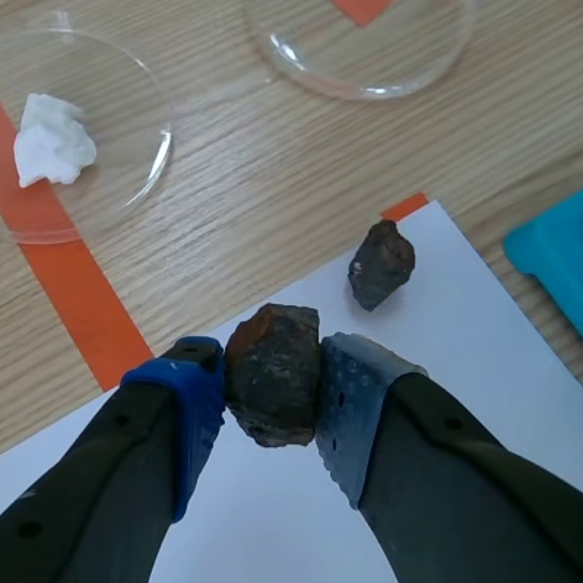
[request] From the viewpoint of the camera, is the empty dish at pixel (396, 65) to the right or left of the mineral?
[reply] right
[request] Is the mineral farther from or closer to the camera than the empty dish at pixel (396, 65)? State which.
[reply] closer
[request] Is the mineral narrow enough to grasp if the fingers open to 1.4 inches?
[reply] Yes
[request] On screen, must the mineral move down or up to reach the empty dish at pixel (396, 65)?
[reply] up
